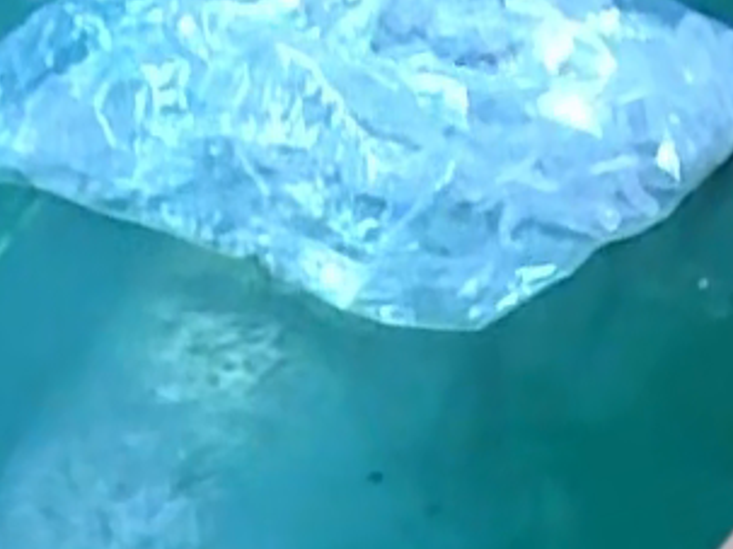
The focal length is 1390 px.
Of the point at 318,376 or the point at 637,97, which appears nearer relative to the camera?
the point at 318,376

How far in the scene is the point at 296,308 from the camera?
0.50 m

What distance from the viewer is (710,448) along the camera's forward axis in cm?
48.6

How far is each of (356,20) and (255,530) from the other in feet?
1.08

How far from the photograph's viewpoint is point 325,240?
0.53 metres

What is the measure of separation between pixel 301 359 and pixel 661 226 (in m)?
0.19

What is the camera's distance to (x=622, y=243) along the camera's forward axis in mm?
560

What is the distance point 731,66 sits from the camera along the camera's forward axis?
68.3 centimetres

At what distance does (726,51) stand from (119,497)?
41.0cm

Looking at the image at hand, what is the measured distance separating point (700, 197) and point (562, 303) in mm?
132

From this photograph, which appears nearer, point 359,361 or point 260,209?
point 359,361

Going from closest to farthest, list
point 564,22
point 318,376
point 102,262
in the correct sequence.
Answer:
point 318,376, point 102,262, point 564,22

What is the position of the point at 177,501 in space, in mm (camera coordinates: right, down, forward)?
(-58, 69, 423)

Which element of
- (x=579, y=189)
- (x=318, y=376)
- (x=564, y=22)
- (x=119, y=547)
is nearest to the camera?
(x=119, y=547)

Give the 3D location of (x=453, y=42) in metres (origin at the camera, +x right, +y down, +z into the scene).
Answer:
(0.041, -0.110, 0.660)

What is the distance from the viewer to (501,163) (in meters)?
0.58

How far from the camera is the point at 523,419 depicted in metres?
0.48

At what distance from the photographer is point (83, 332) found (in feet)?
1.60

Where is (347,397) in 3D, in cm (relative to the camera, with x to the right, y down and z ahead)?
(-0.7, 4.2, 46.8)

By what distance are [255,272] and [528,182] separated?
0.429 ft

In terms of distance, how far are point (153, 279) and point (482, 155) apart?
153 millimetres

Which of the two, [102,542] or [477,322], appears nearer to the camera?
[102,542]

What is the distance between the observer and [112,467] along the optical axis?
1.421 feet
